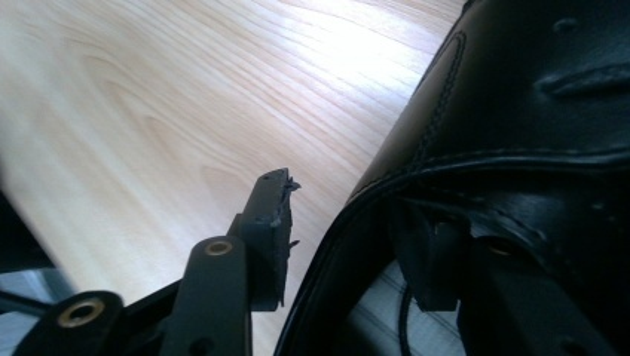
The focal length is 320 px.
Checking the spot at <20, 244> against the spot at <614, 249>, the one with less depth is the spot at <614, 249>.
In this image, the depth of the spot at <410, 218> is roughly 8.1cm.
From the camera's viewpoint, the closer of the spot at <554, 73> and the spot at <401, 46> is the spot at <554, 73>.
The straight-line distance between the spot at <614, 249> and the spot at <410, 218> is 4.2cm.
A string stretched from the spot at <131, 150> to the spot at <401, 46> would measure 18.5cm.
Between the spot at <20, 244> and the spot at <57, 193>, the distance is 15.9cm.
